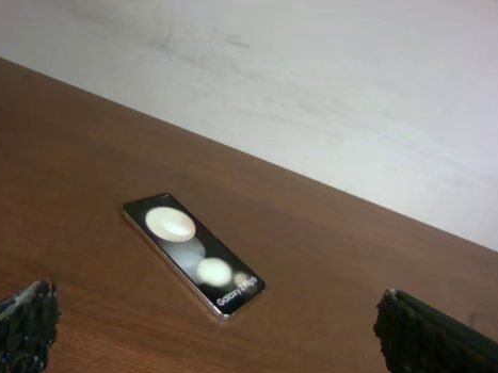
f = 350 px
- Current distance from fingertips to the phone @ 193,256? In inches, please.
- approximately 10.5 in
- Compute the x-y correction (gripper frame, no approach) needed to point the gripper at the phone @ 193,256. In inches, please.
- 1.2 in to the left and 6.0 in down
